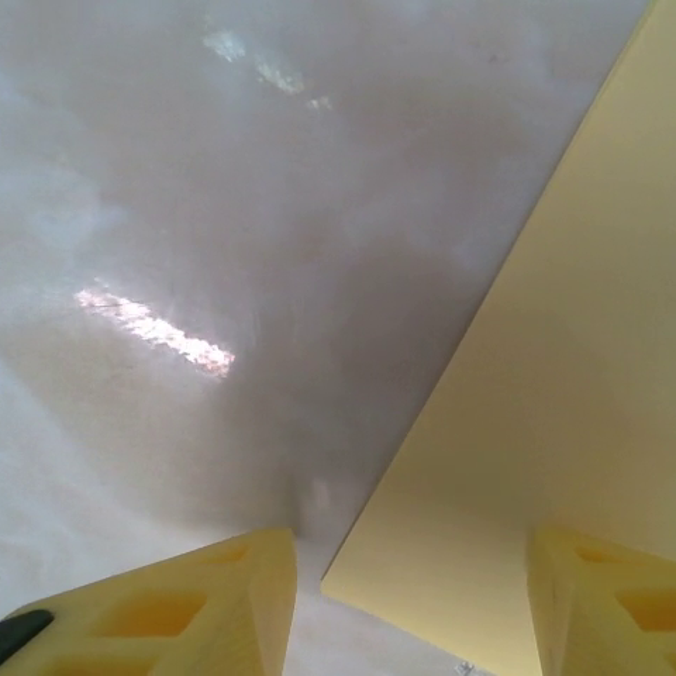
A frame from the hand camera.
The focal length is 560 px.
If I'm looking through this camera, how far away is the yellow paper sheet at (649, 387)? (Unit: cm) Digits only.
8.6
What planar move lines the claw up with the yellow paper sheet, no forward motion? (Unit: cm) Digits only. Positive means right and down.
[3.7, -2.9]
